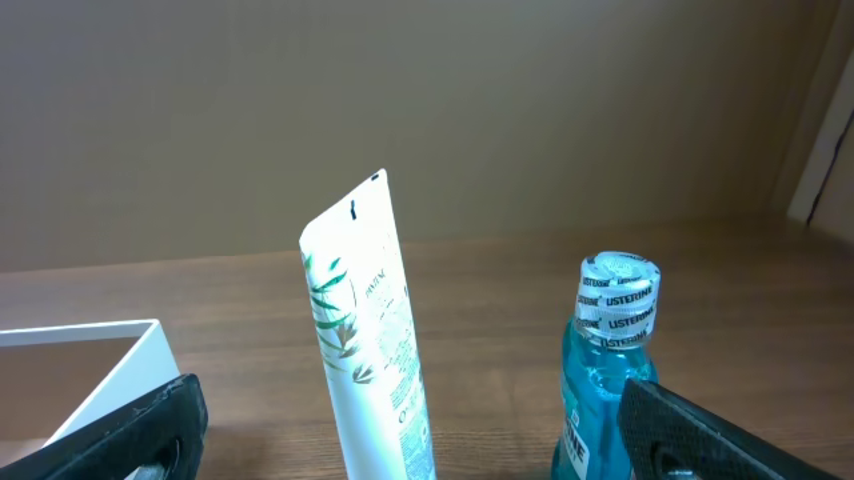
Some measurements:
For the fingertips to be even with the bottle at pixel <609, 327>, the arm must advance 71 mm.
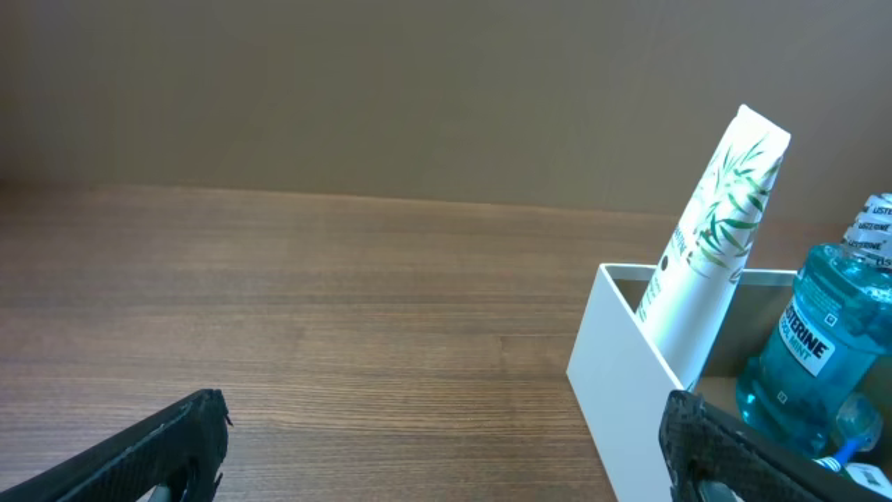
For the fingertips to be even with the bottle at pixel <828, 340>, the arm must advance 137 mm.
